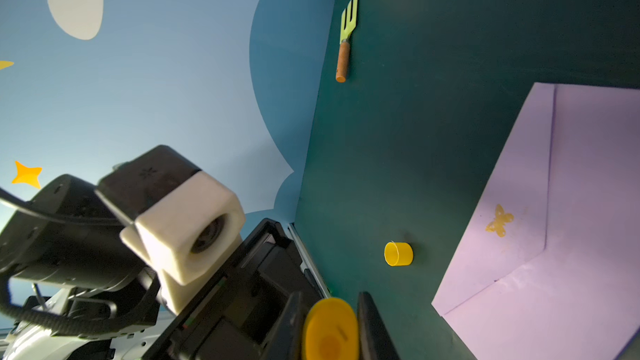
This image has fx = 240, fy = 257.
Query: To keep the yellow cap at pixel (331,349) from colliding with the butterfly, which sideways direction in the image should it not be moved, left or right?
Result: right
Query: If this photo were mirrored by mistake, on which side of the yellow cap at pixel (331,349) would the butterfly appear, left or right?
Result: left
